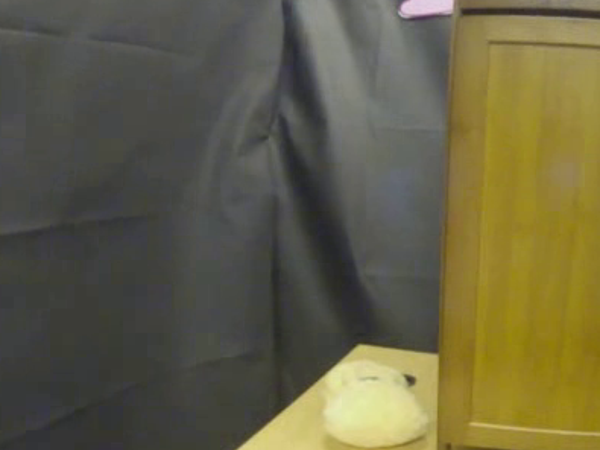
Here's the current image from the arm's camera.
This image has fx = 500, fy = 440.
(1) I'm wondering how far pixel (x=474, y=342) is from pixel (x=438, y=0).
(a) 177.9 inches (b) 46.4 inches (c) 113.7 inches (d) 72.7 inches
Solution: b
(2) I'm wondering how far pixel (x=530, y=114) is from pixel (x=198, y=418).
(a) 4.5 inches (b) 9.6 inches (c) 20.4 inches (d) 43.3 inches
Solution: d
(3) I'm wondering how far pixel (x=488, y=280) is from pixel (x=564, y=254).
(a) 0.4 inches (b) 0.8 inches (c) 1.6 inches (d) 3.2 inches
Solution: d
